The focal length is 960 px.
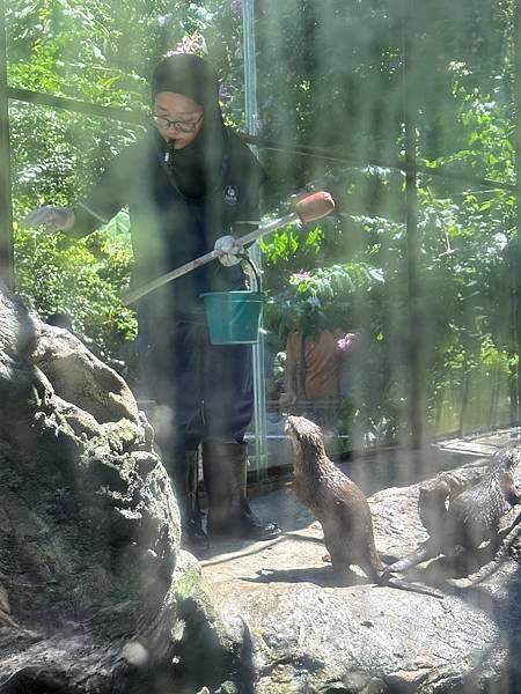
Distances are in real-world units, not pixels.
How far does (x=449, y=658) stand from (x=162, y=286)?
1.89m

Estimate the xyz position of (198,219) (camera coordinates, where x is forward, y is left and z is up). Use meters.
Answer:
(4.02, 0.26, 0.53)

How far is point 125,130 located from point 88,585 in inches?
108

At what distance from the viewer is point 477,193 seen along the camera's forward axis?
23.4 feet

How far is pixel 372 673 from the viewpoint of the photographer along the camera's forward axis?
268cm

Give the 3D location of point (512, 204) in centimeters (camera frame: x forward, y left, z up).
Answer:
(733, -192, 109)

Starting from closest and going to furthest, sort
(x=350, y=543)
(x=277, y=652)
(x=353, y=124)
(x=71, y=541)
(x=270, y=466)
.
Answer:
(x=71, y=541), (x=277, y=652), (x=350, y=543), (x=270, y=466), (x=353, y=124)

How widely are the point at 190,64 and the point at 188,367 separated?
1229mm

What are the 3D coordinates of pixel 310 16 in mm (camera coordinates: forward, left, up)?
(6352, -332, 2181)

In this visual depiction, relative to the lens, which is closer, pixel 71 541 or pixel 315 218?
pixel 71 541

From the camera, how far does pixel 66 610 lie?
2041 mm

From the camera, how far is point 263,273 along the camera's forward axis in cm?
546

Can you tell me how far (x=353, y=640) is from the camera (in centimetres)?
275

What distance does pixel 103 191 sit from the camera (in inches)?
151

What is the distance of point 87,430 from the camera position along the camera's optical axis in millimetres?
2115

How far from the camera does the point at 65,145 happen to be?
4168 mm

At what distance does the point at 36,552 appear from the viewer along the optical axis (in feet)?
6.51

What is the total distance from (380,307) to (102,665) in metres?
4.68

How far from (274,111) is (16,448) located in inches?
154

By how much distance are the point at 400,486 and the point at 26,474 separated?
3.42m

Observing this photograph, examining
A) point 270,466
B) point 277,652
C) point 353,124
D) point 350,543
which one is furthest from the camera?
point 353,124

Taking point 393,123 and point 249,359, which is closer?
point 249,359

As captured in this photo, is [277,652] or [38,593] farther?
[277,652]
